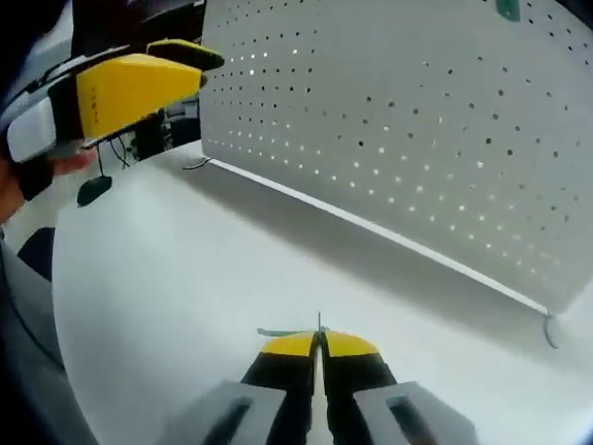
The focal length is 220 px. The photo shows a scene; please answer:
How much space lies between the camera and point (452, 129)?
153mm

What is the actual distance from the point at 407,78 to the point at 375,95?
0.039 metres

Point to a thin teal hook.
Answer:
(295,331)

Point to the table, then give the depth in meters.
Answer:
(179, 285), 0.182 meters

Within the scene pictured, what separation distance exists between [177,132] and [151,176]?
2464 mm

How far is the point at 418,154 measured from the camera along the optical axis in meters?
0.188

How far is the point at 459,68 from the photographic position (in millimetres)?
118

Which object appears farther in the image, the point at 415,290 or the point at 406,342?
the point at 415,290

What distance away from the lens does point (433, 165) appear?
0.182m

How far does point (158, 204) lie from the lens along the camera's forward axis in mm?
295

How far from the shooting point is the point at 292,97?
245mm

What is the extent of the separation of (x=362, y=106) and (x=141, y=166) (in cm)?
51.0

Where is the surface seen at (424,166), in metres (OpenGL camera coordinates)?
(0.128, 0.058, -0.189)

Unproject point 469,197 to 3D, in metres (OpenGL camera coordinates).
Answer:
(0.174, 0.027, -0.169)

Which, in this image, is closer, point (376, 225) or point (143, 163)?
point (376, 225)

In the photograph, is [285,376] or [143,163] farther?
[143,163]

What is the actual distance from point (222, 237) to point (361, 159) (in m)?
0.182

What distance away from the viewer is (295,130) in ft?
0.877

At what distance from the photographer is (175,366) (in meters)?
0.119
